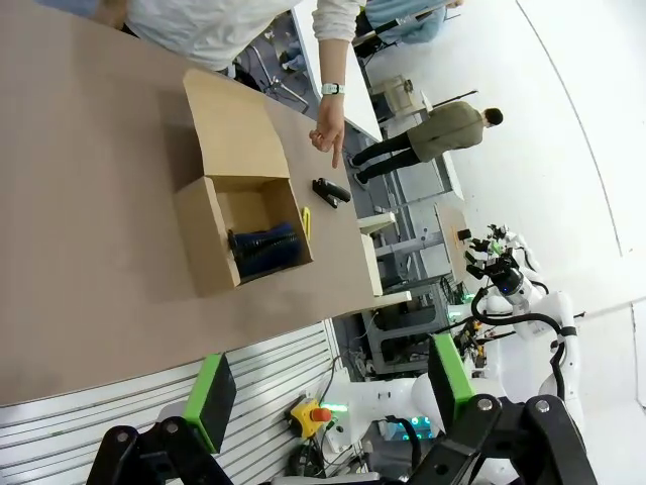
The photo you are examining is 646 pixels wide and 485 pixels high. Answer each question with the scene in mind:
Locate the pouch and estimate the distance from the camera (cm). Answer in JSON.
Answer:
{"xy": [267, 250], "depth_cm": 62.3}

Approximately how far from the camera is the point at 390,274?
302.7 centimetres

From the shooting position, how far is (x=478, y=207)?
4002mm

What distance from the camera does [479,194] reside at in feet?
13.093

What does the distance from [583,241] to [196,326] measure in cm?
418.3

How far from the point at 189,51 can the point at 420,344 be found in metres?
2.571

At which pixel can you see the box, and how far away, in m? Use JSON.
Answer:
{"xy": [203, 248], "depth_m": 0.568}

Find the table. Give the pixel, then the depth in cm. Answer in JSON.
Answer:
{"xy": [92, 202], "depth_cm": 44.4}

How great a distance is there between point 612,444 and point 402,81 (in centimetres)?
494.8

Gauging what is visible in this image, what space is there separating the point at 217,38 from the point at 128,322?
1.989ft

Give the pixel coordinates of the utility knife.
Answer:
(305, 223)

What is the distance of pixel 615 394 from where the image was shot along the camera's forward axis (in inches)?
119.50

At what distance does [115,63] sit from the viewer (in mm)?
507

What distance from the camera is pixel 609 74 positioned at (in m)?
3.043

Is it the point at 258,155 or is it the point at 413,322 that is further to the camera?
the point at 413,322

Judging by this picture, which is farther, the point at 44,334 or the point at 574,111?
the point at 574,111

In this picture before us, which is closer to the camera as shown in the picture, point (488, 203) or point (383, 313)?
point (383, 313)

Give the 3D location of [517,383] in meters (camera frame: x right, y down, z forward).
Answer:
(1.366, 0.954, 2.213)

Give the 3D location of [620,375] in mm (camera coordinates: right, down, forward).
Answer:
(3412, 1464, 3027)

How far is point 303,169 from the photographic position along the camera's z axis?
96.6 cm

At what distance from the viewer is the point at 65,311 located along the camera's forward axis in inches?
14.80
